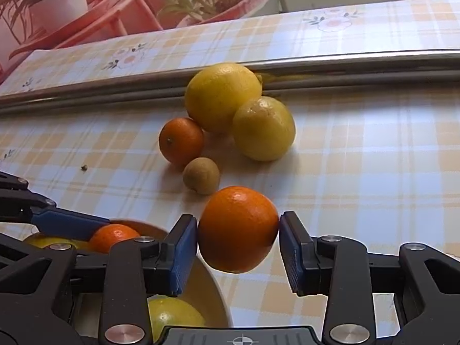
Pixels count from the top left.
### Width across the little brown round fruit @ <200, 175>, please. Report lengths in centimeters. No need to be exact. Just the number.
3

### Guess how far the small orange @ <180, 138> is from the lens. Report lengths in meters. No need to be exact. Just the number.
0.29

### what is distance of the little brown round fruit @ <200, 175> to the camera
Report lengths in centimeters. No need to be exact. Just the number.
27

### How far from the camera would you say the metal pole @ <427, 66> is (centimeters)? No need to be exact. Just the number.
28

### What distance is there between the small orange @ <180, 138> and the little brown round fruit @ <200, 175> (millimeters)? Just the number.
39

